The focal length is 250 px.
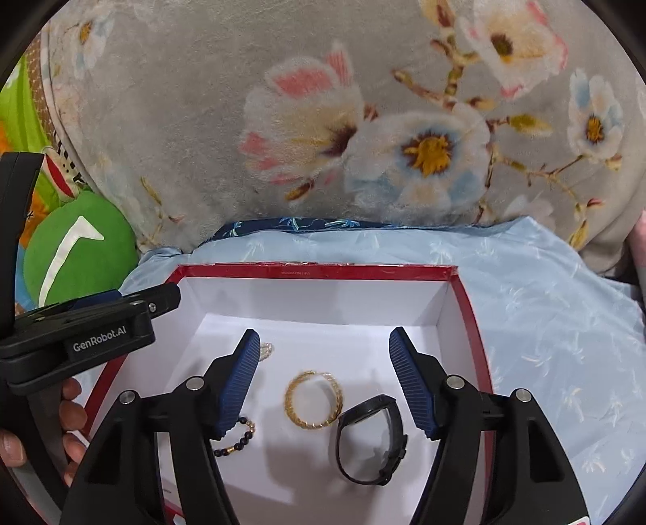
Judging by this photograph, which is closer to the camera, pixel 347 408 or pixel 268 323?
pixel 347 408

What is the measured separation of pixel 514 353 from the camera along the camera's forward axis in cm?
22.3

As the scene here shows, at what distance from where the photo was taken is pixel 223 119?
0.277 metres

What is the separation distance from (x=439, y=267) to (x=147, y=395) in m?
0.350

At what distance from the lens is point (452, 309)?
0.715 feet

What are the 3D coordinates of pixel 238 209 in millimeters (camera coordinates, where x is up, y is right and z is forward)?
(108, -150, 410)

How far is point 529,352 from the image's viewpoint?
0.716ft

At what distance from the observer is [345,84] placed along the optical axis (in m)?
0.234

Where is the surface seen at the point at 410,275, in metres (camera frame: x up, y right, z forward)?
(-0.004, 0.085, 0.236)

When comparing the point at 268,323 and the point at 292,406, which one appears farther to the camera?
the point at 268,323

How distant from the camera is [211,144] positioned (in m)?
0.309

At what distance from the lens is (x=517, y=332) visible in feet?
0.784

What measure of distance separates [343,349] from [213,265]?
0.587ft

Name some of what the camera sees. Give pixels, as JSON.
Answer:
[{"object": "light blue sheet", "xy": [545, 307]}, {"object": "black watch band", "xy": [374, 437]}, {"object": "gold bangle", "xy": [313, 398]}]

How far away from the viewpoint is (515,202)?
1.016ft

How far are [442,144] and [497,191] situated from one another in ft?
0.428

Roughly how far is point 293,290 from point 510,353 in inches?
10.62

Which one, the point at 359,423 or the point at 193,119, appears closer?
the point at 359,423
